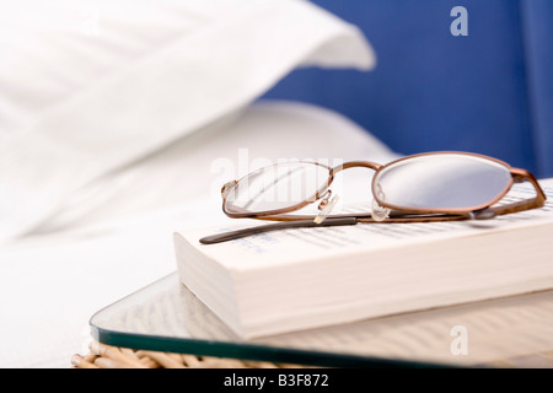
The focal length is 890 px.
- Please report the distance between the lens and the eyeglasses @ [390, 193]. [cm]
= 34.0
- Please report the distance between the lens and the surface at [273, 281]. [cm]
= 27.5
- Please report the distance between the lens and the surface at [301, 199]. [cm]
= 36.0
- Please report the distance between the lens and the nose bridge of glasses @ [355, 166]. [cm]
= 37.2
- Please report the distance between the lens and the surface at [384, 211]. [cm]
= 33.7
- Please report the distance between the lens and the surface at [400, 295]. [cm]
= 28.4
